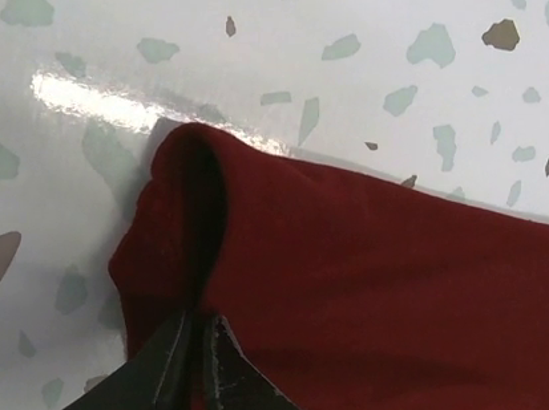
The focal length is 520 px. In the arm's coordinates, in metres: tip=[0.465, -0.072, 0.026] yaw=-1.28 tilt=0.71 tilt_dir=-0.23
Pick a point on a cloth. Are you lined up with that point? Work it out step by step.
Cloth: pixel (396, 307)
Where the gripper would land, going straight down: (183, 308)
Offset right in the image ≈ 0.084 m
Offset up in the image ≈ -0.012 m
Image right, in the arm's axes = (cos(yaw), sin(yaw)) = (cos(-1.28), sin(-1.28)) = (0.287, -0.958)
Image up, in the arm's axes = (-sin(yaw), cos(yaw)) = (0.958, 0.287)
Move = offset right × image right + offset up × image up = 0.084 × (0.287, -0.958) + (-0.012) × (0.958, 0.287) = (0.013, -0.084) m
Target = tip + move = (0.465, -0.072) + (0.013, -0.084) = (0.478, -0.156) m
Distance to move = √(0.013² + (-0.084)²) = 0.085 m
Lined up (within 0.02 m)? 0.085 ≥ 0.02, so no
